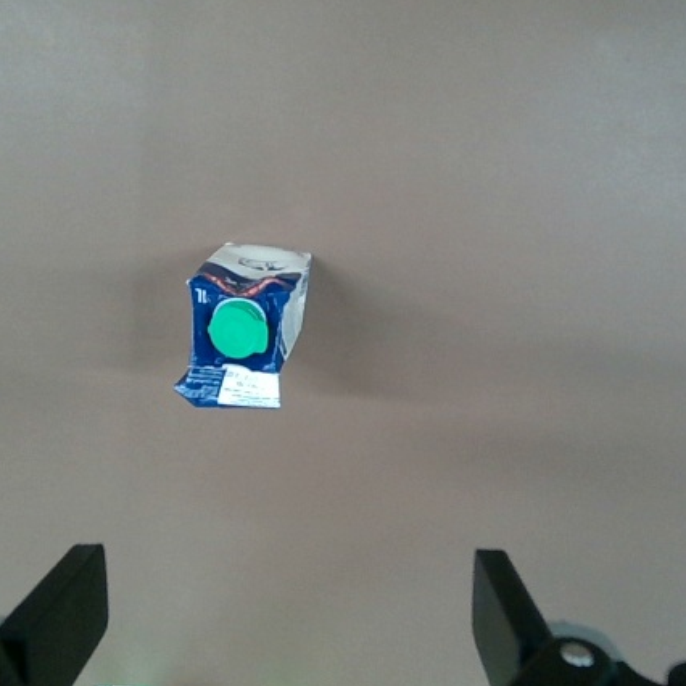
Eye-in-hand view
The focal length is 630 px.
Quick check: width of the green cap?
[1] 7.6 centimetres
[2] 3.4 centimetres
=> [2]
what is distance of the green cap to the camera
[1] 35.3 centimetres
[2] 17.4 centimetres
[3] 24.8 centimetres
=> [1]
